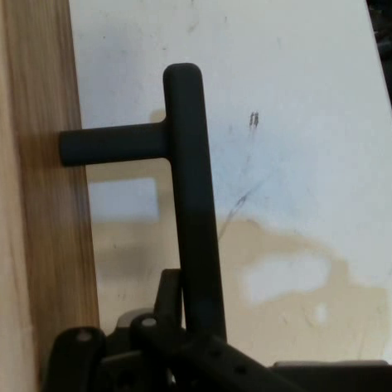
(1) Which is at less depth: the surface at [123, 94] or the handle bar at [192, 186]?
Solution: the handle bar at [192, 186]
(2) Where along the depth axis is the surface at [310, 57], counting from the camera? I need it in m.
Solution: Maybe 0.258 metres.
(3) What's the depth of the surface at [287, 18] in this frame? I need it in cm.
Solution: Estimated at 25.8 centimetres.
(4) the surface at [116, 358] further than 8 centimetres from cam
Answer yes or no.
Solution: Yes.
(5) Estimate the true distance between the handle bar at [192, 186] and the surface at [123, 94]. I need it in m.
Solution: approx 0.095 metres
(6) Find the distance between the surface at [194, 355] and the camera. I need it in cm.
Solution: Maybe 10.8 centimetres.
